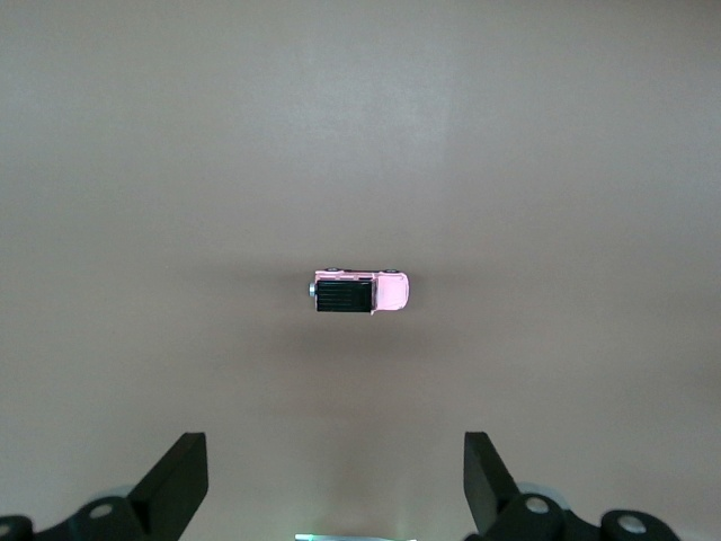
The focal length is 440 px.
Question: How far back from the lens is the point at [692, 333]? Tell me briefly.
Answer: Looks like 61.5 cm.

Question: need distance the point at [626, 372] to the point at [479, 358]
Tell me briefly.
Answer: Straight line: 21.7 cm.

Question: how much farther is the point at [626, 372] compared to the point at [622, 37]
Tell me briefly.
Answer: 9.6 cm, approximately.

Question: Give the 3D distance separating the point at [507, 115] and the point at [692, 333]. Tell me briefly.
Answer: Looks like 40.7 cm.

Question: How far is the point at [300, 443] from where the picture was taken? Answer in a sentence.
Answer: It's roughly 65.4 cm from the lens.

